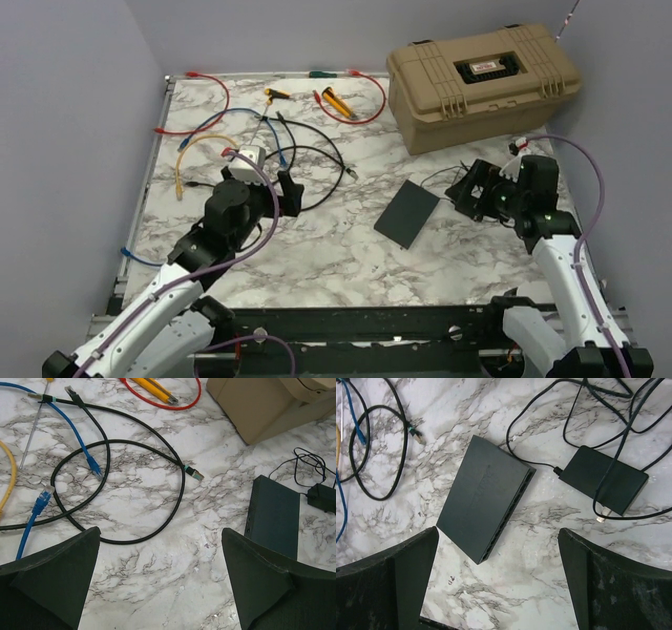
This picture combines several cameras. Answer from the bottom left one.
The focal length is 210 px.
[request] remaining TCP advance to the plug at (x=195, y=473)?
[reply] about 226 mm
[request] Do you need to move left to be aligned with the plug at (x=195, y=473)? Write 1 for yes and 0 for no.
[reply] 0
